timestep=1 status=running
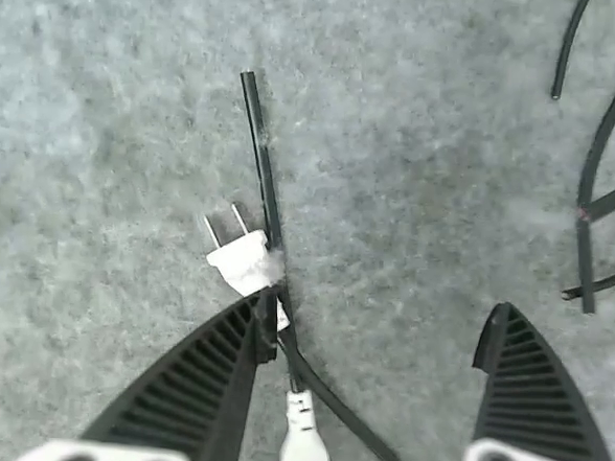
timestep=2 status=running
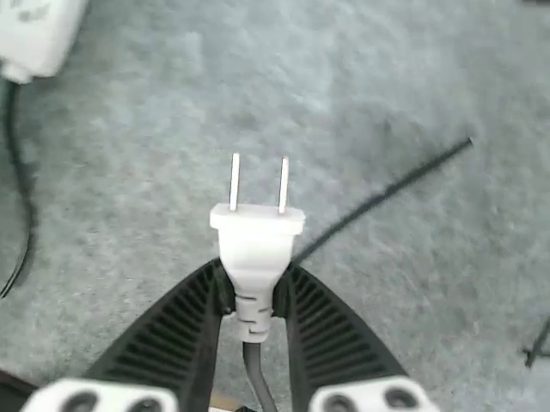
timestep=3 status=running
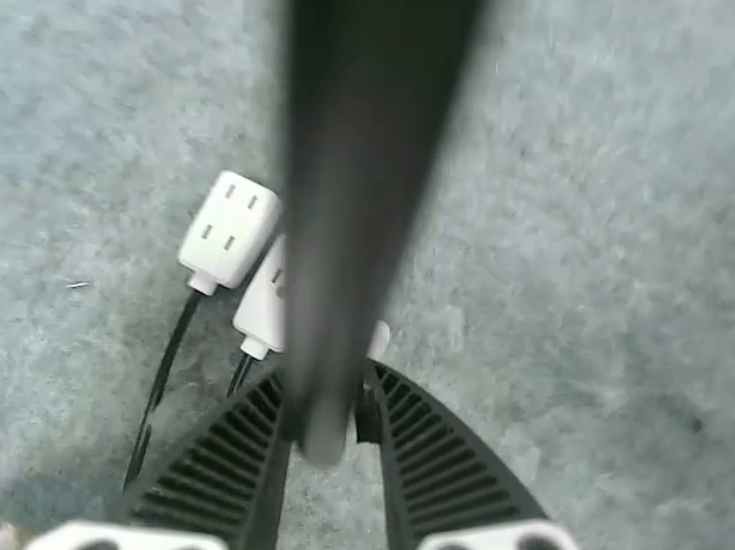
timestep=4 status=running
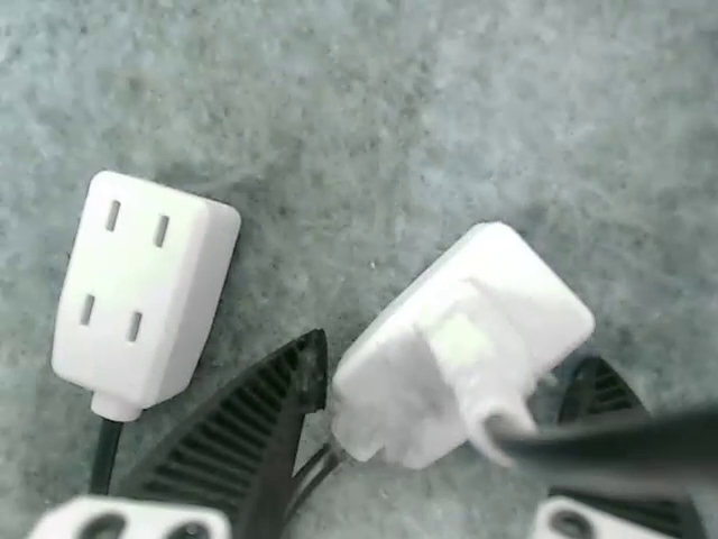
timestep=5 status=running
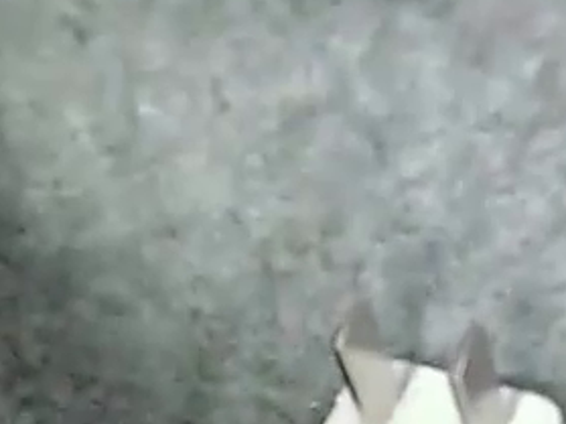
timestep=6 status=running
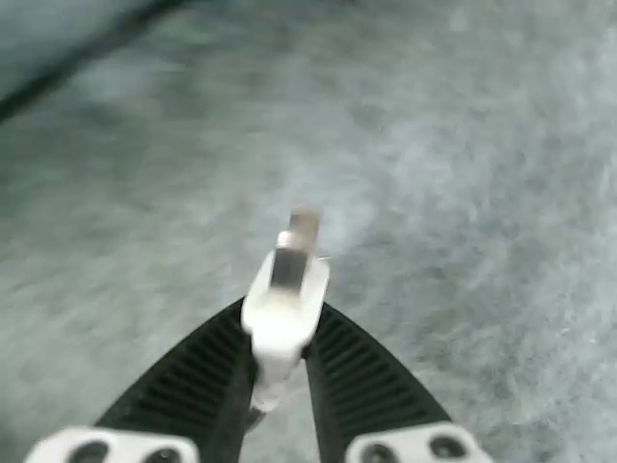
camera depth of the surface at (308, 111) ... 6 inches
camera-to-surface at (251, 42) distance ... 5 inches
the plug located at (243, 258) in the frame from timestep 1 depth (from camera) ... 7 inches
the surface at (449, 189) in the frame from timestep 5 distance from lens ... 4 inches
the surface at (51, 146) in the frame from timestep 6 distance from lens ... 6 inches
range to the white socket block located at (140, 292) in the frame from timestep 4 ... 4 inches
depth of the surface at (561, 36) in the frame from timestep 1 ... 8 inches
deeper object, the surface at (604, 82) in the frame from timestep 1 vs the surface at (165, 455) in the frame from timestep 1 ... the surface at (604, 82) in the frame from timestep 1
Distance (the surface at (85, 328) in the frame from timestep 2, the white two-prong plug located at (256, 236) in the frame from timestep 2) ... 8 inches
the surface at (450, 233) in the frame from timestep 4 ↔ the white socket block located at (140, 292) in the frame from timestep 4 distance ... 3 inches
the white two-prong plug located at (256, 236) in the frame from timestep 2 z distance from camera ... 4 inches
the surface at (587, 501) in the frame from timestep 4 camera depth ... 3 inches
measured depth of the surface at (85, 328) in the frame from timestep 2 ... 10 inches
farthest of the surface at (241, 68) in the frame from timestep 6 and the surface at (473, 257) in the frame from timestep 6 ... the surface at (473, 257) in the frame from timestep 6
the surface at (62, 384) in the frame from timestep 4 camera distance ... 5 inches
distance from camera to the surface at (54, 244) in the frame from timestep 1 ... 8 inches
